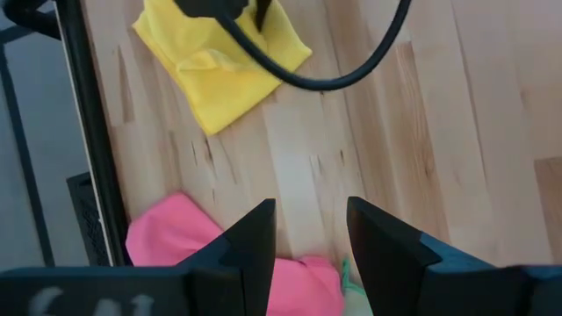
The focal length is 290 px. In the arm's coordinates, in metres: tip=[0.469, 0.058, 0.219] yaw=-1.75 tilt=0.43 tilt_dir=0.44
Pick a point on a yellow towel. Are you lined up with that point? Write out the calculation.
Yellow towel: at (225, 82)
Where the gripper would land: (344, 177)
Error right in the image ~ -0.137 m
Error up in the image ~ 0.112 m
Image right, in the arm's axes = (cos(yaw), sin(yaw)) = (cos(-1.75), sin(-1.75)) = (-0.178, -0.984)
Image up, in the arm's axes = (-sin(yaw), cos(yaw)) = (0.984, -0.178)
Move = error right * image right + error up * image up = -0.137 * (-0.178, -0.984) + 0.112 * (0.984, -0.178) = (0.135, 0.115) m
Target = tip + move = (0.469, 0.058) + (0.135, 0.115) = (0.604, 0.173) m
Distance to move = sqrt(0.135**2 + 0.115**2) = 0.177 m
Lined up (within 0.02 m)? 0.177 >= 0.02, so no
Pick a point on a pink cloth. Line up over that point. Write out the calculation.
Pink cloth: at (174, 229)
Where the gripper would land: (344, 177)
Error right in the image ~ -0.212 m
Error up in the image ~ -0.069 m
Image right, in the arm's axes = (cos(yaw), sin(yaw)) = (cos(-1.75), sin(-1.75)) = (-0.178, -0.984)
Image up, in the arm's axes = (-sin(yaw), cos(yaw)) = (0.984, -0.178)
Move = error right * image right + error up * image up = -0.212 * (-0.178, -0.984) + (-0.069) * (0.984, -0.178) = (-0.030, 0.221) m
Target = tip + move = (0.469, 0.058) + (-0.030, 0.221) = (0.439, 0.279) m
Distance to move = sqrt((-0.030)**2 + 0.221**2) = 0.223 m
Already lined up (within 0.02 m)? 0.223 >= 0.02, so no
